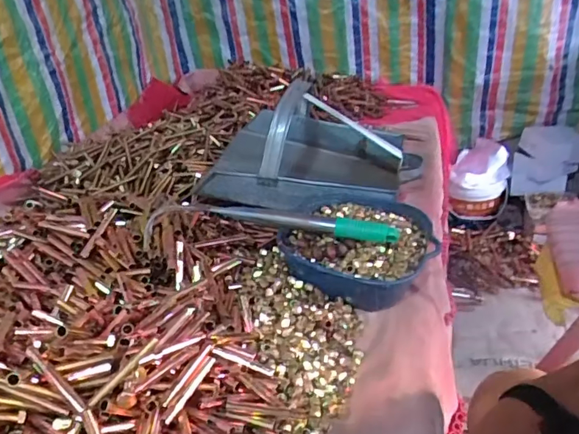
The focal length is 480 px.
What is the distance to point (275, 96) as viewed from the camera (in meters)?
1.47

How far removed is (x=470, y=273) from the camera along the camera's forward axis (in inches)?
58.52

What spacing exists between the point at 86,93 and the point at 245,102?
1.536 feet

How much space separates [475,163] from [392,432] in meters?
1.38

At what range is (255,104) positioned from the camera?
1.38 metres

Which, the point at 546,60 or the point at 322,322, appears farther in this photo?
the point at 546,60

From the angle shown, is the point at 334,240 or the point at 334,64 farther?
the point at 334,64

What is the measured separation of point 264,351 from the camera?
0.59m

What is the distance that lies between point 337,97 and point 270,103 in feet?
0.84

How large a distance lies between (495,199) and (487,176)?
0.271 feet

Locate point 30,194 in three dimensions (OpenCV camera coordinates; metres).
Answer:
(-0.606, -0.052, 1.131)

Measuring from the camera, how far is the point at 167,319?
0.57 m

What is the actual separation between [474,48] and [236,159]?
1.13 m

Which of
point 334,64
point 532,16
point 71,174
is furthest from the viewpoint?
point 334,64

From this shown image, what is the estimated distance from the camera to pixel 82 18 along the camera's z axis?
135.1 centimetres

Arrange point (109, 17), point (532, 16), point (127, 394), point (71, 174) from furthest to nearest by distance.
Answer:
point (532, 16)
point (109, 17)
point (71, 174)
point (127, 394)

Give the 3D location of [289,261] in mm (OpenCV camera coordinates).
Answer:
(0, 64, 699)

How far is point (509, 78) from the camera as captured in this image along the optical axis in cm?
170.7

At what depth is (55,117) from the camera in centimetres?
126.3

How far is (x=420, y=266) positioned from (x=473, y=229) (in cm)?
109.2

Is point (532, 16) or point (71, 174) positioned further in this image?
point (532, 16)

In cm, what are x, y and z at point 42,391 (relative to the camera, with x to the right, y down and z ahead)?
(-23.7, 16.7, 46.2)

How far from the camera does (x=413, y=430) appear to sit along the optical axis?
514 millimetres
